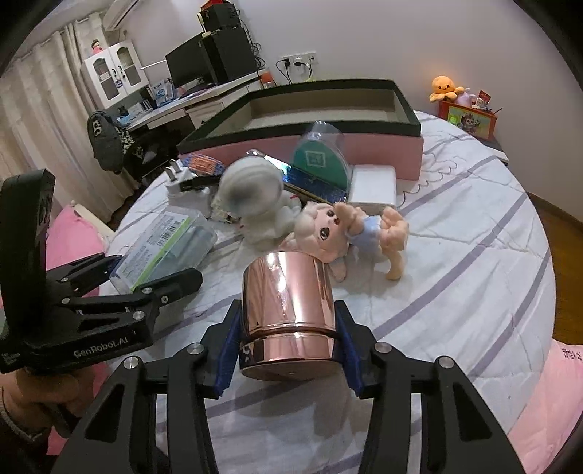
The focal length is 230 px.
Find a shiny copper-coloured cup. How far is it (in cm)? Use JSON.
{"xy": [288, 319], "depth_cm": 8.9}
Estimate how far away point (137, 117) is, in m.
1.643
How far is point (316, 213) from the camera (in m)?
0.144
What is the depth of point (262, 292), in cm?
10.0
